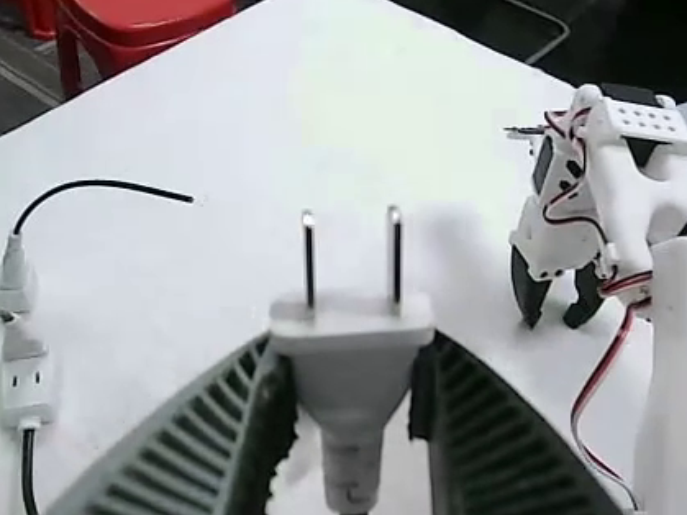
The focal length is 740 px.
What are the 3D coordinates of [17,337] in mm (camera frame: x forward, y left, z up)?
(426, 183, -44)

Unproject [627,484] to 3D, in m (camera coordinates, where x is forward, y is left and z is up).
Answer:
(0.436, -0.165, -0.131)

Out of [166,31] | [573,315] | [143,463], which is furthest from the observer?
[166,31]

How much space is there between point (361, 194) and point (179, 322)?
179 millimetres

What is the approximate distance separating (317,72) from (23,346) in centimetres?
37.8

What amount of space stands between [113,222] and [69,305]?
0.260ft

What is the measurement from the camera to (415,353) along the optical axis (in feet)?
0.394

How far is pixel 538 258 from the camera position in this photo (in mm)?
453

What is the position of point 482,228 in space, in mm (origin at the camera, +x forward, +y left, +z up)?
(566, -107, 22)

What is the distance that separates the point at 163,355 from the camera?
1.546 ft

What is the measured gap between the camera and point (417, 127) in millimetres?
645

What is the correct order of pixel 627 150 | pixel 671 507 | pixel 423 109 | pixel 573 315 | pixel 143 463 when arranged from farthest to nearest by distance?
pixel 423 109
pixel 573 315
pixel 627 150
pixel 671 507
pixel 143 463

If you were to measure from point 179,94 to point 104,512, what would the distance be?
603 millimetres

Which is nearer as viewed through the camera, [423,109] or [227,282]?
[227,282]

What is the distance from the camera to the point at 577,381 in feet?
1.585

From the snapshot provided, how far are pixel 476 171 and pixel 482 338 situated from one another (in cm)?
16.9

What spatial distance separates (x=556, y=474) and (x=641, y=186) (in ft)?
0.927

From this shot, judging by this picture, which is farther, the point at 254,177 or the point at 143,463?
the point at 254,177

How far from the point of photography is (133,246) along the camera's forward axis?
52.9cm

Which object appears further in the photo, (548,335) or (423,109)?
(423,109)

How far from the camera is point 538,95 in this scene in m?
0.688

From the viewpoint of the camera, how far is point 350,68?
698mm

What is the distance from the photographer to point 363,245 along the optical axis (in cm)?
54.6
